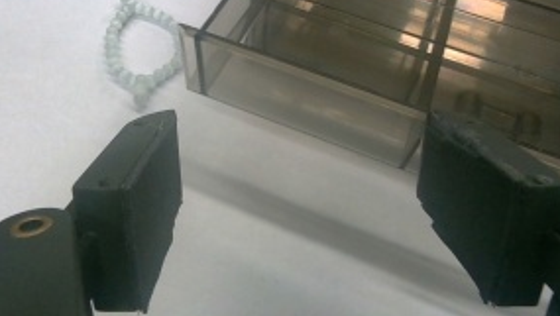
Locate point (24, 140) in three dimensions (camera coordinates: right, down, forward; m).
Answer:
(-0.104, -0.007, 0.171)

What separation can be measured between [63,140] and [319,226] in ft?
0.359

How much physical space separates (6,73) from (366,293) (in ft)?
0.592

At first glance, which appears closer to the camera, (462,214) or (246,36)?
(462,214)

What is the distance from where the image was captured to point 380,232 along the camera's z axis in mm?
166

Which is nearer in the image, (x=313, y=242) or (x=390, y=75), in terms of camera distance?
(x=313, y=242)

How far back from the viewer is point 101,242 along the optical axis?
71mm

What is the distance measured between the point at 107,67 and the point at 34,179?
6.4 cm

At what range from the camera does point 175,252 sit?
0.153 meters

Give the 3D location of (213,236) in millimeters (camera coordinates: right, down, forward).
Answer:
(-25, 29, 158)

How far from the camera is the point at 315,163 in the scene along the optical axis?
18.1 centimetres

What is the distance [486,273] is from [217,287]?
0.303 ft

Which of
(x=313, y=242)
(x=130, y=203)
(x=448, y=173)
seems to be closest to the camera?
(x=130, y=203)

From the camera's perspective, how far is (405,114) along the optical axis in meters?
0.113

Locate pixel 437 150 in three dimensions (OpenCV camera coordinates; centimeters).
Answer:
(3.5, -0.2, 9.6)

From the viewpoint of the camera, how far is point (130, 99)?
18.9 centimetres

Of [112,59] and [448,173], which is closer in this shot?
[448,173]

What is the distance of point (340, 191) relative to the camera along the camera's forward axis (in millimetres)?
175

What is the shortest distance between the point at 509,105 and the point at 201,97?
0.135m

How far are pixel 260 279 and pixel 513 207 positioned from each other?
96 mm

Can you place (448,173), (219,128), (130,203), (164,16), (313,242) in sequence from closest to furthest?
(130,203) → (448,173) → (313,242) → (219,128) → (164,16)

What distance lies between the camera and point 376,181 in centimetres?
17.9

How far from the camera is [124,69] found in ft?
0.642
